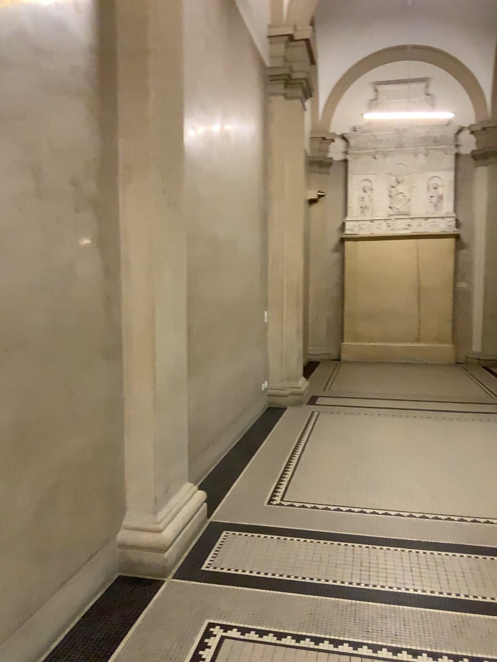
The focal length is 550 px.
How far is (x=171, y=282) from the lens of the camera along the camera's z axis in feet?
10.4

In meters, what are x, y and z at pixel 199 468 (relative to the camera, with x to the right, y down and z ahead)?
(-0.40, 1.10, 4.36)

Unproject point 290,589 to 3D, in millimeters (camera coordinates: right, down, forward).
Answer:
(200, 1289, 2732)

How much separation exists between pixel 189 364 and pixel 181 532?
4.40ft

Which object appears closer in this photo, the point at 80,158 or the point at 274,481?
the point at 80,158

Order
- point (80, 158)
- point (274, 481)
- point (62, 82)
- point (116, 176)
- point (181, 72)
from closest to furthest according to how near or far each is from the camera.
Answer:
point (62, 82)
point (80, 158)
point (116, 176)
point (181, 72)
point (274, 481)

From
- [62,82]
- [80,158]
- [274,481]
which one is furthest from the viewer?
[274,481]

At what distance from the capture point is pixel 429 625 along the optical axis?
2.44m

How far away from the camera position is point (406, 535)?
10.9ft

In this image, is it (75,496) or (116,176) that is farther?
(116,176)

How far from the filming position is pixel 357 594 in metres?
2.67

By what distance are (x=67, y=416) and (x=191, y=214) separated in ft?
6.83

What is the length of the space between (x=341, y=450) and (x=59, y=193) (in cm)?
349

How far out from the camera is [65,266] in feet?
7.85

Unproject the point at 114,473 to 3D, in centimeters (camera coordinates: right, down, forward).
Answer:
(-71, 75, 289)

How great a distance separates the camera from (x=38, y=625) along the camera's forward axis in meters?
2.25

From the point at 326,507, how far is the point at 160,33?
311 centimetres

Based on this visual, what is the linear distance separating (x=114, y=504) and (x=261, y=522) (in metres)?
1.06

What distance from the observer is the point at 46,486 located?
228cm

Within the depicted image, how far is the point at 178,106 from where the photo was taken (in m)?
3.25

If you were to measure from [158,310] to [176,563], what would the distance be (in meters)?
1.37

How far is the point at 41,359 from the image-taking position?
2.24 meters
